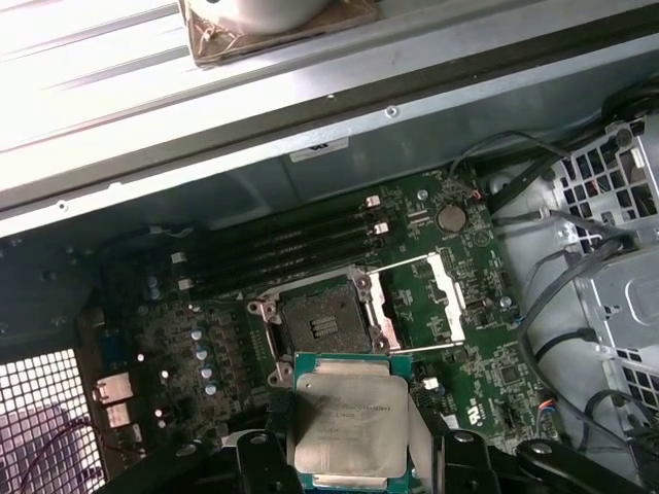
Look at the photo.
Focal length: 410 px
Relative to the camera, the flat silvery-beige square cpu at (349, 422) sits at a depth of 0.155 m.
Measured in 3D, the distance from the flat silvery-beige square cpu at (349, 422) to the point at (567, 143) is 0.272 m.
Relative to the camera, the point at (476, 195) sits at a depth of 0.298 m.
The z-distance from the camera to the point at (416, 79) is 0.163 m.
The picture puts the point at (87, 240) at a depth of 0.245 m.
